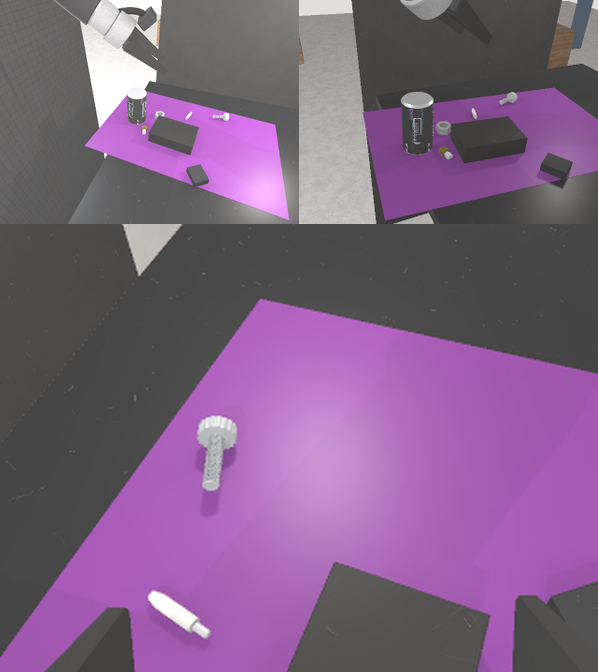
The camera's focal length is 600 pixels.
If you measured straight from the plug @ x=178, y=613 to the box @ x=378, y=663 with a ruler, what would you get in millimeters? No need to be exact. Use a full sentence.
distance from the plug @ x=178, y=613 to the box @ x=378, y=663 is roughly 130 mm

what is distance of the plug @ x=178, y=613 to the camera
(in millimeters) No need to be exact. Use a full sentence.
The plug @ x=178, y=613 lies at roughly 375 mm from the camera.

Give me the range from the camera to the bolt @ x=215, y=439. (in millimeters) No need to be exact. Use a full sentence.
The bolt @ x=215, y=439 has a depth from the camera of 448 mm.

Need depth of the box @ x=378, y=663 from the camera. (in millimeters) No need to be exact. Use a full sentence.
From where the picture was taken, the box @ x=378, y=663 is about 316 mm away.

